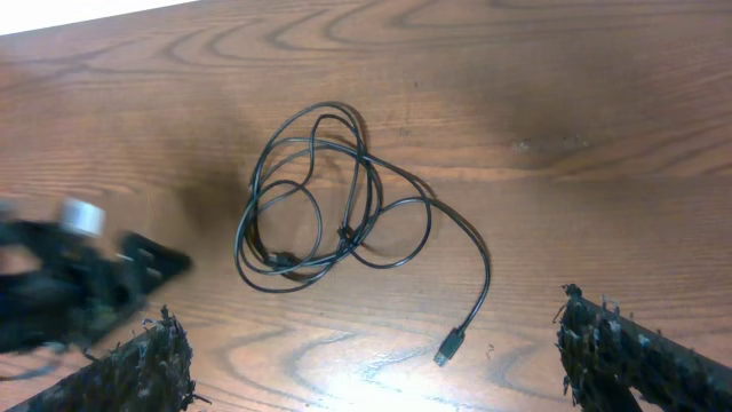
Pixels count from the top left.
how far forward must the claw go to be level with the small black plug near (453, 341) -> Something like 232 mm.
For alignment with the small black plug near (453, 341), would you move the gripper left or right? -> Right, as far as I can tell.
